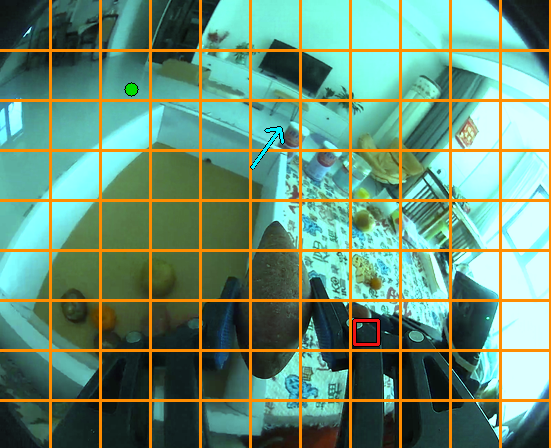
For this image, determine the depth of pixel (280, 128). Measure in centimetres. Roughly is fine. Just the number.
222
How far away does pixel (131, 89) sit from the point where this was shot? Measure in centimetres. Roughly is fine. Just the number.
151
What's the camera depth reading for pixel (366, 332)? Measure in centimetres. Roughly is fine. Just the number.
7
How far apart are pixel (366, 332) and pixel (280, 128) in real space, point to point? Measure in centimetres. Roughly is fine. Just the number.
244
